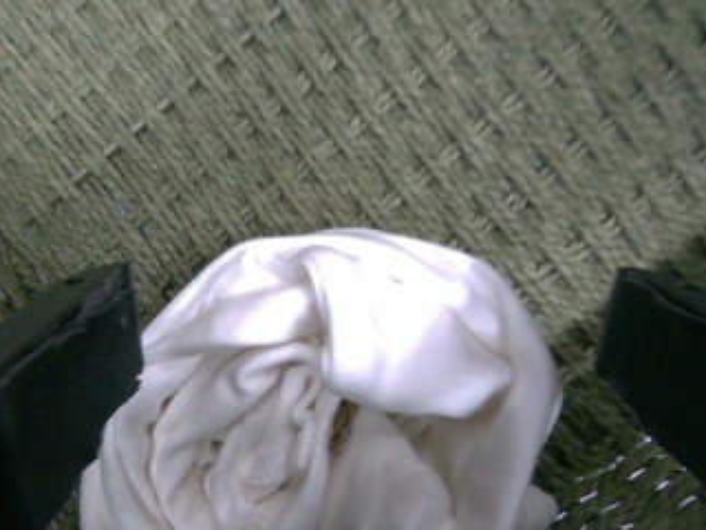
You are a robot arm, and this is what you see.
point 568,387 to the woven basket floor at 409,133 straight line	0.099 metres
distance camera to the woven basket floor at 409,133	0.160 metres
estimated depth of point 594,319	0.162 metres
